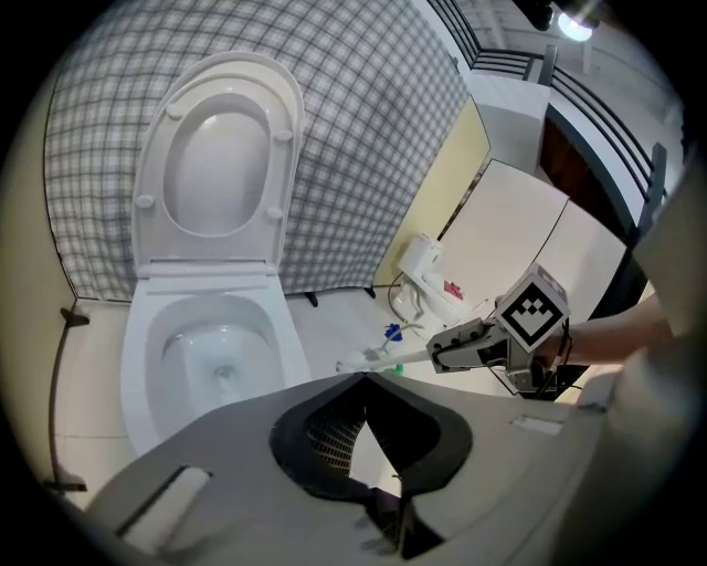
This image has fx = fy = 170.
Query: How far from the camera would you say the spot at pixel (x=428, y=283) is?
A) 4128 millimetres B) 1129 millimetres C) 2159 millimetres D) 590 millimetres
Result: B
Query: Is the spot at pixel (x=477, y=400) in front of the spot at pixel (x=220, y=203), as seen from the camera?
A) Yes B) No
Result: A
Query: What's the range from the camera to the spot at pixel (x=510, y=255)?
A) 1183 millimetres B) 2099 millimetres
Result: A
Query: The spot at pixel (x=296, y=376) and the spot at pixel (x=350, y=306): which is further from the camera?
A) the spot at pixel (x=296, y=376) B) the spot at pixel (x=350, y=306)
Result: B
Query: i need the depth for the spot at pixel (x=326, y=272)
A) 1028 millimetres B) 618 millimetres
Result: A
